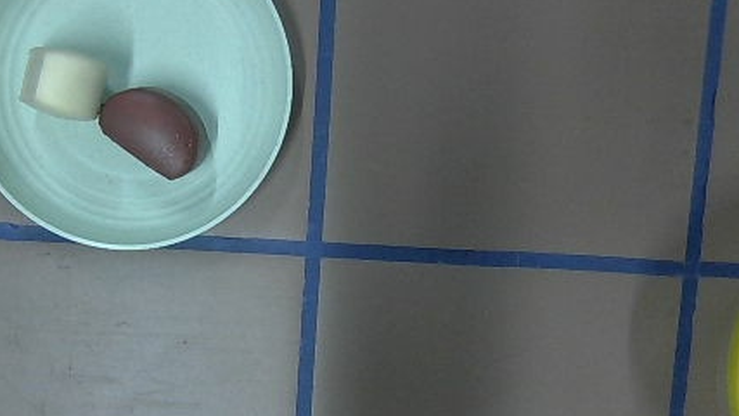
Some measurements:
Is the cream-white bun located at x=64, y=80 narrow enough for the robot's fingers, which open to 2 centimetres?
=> No.
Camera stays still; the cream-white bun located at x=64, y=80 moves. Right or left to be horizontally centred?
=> Right.
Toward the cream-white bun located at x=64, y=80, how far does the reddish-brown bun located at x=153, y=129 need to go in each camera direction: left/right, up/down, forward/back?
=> Left 5 centimetres, then up 2 centimetres, then back 2 centimetres.
